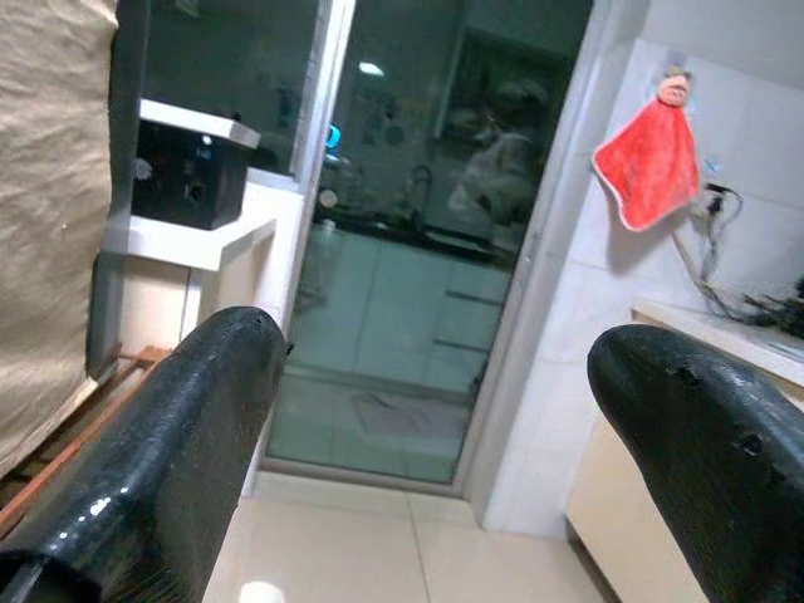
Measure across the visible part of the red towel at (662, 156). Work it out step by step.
Physical size ≈ 19.7 cm
Opposite edges: (628, 124), (697, 190)
Size in pixels = sqrt((697 - 628)^2 + (190 - 124)^2) = 95 px
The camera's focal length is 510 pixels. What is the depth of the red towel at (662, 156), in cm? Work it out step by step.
Depth = focal length * physical size / size in pixels = 510 * 19.7 / 95 = 105.8 cm
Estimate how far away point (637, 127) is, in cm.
104.8
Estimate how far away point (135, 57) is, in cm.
46.0
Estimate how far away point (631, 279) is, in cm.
114.0
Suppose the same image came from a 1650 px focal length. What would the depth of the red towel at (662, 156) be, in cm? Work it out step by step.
Depth = focal length * physical size / size in pixels = 1650 * 19.7 / 95 = 342.2 cm
